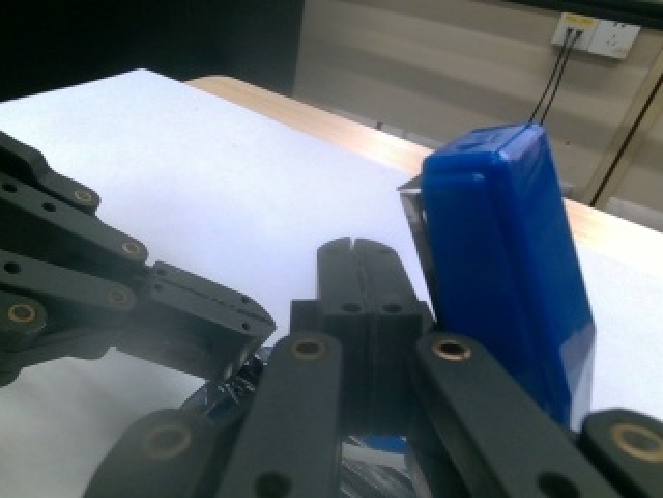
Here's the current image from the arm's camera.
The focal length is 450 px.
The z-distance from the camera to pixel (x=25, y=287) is 0.090 m.
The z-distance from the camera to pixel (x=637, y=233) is 0.337 m.
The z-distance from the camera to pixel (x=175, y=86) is 0.415 m.
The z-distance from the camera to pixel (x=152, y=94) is 0.392 m.
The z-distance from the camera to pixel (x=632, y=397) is 0.190 m.
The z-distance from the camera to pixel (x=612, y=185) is 1.246 m.
